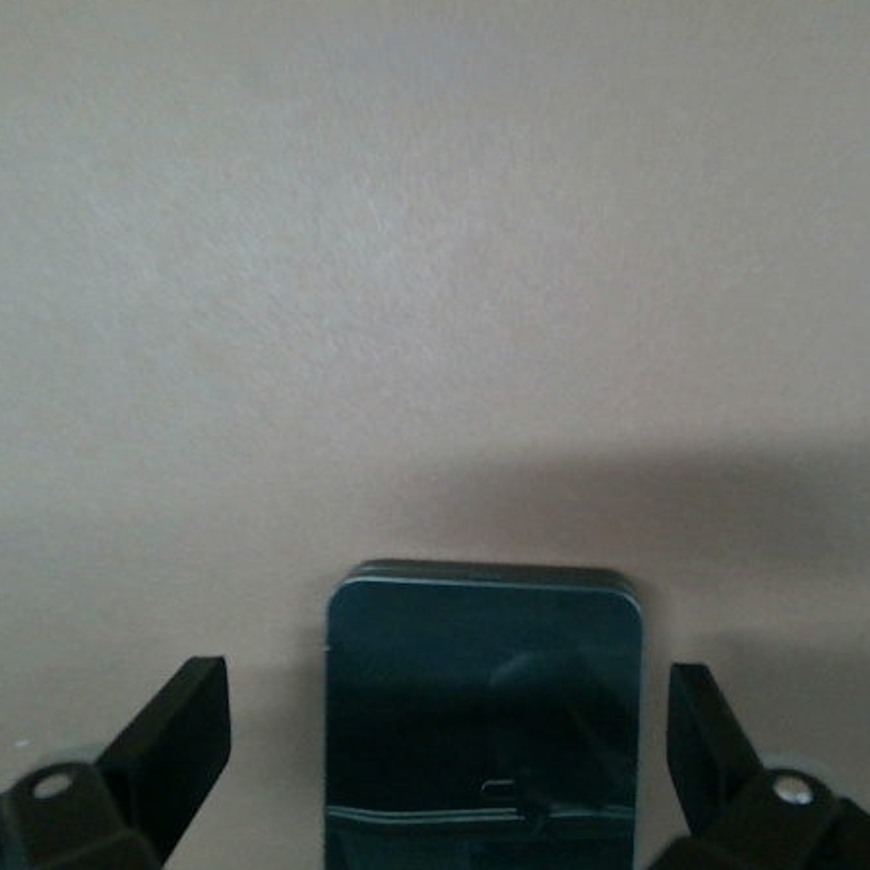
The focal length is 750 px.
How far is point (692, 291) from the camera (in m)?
0.18
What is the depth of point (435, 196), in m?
0.18
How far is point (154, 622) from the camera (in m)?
0.19
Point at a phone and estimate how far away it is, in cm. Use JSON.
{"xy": [485, 684], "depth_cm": 17.1}
